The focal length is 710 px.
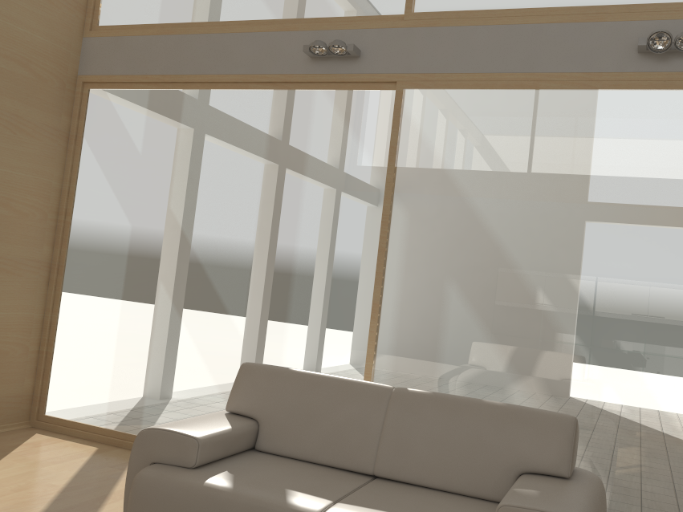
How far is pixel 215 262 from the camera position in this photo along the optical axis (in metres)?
4.97

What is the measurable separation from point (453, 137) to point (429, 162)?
0.21m

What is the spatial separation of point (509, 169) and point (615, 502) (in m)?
1.95

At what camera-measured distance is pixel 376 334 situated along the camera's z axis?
445cm

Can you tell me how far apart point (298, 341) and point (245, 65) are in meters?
1.95

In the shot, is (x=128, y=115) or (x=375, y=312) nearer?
(x=375, y=312)

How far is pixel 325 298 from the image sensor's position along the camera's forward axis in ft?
15.2

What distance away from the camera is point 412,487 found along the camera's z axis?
10.8ft

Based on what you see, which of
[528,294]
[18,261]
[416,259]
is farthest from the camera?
[18,261]

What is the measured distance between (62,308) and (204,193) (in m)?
1.48

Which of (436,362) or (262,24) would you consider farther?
(262,24)

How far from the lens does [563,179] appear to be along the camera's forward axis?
408 centimetres

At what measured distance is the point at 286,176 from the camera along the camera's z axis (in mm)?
4811

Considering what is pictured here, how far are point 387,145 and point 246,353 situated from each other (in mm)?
1670

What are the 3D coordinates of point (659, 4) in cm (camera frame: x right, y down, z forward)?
(180, -142, 394)

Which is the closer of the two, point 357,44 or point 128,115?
point 357,44

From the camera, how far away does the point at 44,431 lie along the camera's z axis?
5361 mm

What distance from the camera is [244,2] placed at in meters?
5.06

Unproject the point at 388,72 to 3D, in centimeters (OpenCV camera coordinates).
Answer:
(30, -118, 455)

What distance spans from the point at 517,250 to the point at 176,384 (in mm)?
2518

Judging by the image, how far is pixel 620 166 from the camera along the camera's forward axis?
3957mm

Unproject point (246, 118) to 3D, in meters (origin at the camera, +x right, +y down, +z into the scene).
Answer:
(-0.66, -0.96, 4.97)

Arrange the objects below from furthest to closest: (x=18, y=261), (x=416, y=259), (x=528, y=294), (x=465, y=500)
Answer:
(x=18, y=261) > (x=416, y=259) > (x=528, y=294) > (x=465, y=500)
